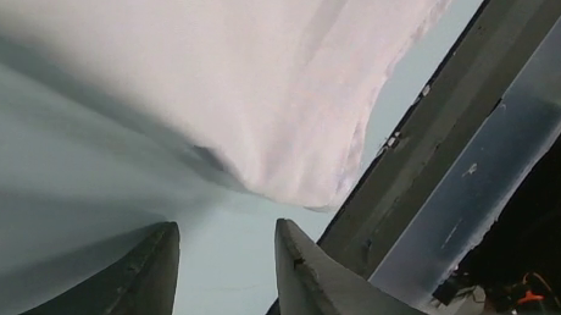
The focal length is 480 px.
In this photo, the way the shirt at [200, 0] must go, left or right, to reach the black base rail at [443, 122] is right.
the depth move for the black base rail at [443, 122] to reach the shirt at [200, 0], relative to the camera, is closer
